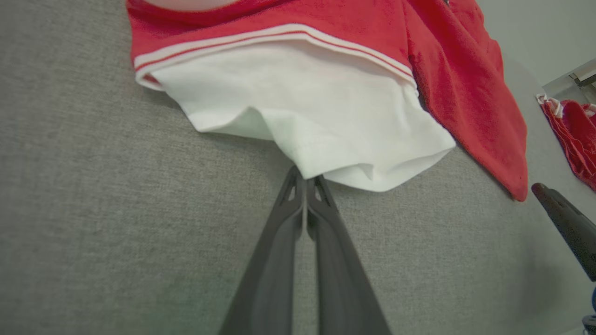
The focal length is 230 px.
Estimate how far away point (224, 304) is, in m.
0.10
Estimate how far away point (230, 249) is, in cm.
10.6
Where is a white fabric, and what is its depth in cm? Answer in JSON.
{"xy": [288, 92], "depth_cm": 12.2}
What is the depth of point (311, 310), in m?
0.11
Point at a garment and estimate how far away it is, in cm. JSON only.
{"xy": [402, 36], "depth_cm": 15.1}
